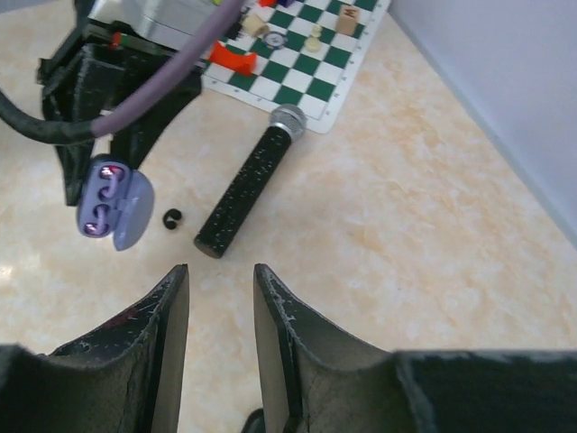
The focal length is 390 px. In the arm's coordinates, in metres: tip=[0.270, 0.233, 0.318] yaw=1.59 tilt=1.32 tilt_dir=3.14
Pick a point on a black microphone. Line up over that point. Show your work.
Black microphone: pixel (286, 130)
Where the gripper would land: (207, 361)
Offset right in the image ≈ 0.094 m
Offset up in the image ≈ 0.276 m
Image right, in the arm's axes = (cos(yaw), sin(yaw)) = (cos(1.59), sin(1.59)) = (-0.019, 1.000)
Image up, in the arm's axes = (-sin(yaw), cos(yaw)) = (-1.000, -0.019)
Move = offset right × image right + offset up × image up = 0.094 × (-0.019, 1.000) + 0.276 × (-1.000, -0.019) = (-0.278, 0.089) m
Target = tip + move = (0.270, 0.233) + (-0.278, 0.089) = (-0.008, 0.322) m
Distance to move = √((-0.278)² + 0.089²) = 0.292 m
Lined up already (within 0.02 m)? 0.292 ≥ 0.02, so no
